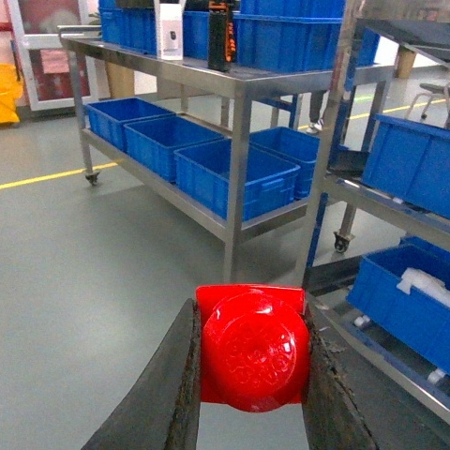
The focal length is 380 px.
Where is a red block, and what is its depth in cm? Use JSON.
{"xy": [252, 350], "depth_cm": 8.4}
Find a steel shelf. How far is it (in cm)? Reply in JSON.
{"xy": [356, 197], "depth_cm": 96.4}
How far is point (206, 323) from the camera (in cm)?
8.9
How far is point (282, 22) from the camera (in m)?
1.240
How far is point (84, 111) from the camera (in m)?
2.293
